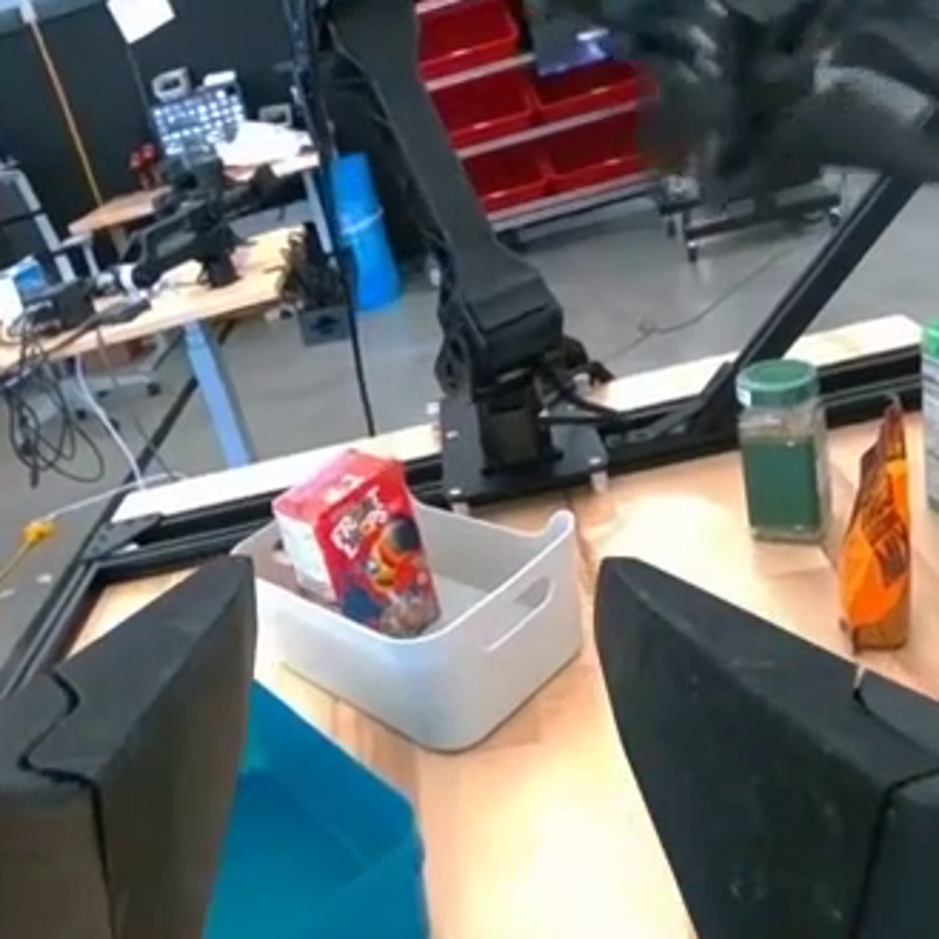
Would turning the camera left swing it away from or toward the orange packet located at (874, 546)? Answer: Away from.
To make the centring error on the orange packet located at (874, 546) worse, should the camera be rotated right or left? Answer: Left.
